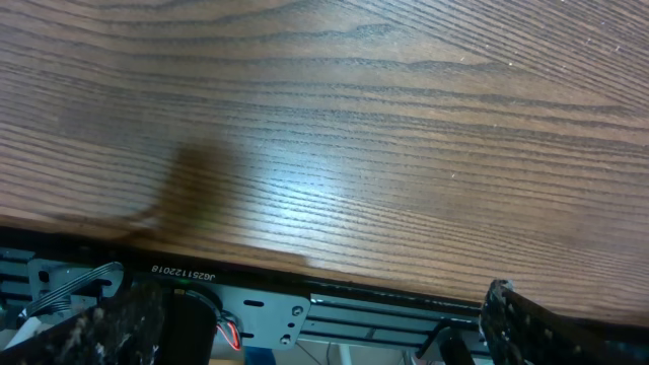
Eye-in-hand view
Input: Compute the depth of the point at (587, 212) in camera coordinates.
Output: About 275 mm.
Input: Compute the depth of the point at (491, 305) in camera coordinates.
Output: About 91 mm.
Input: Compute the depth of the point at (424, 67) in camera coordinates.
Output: About 204 mm.
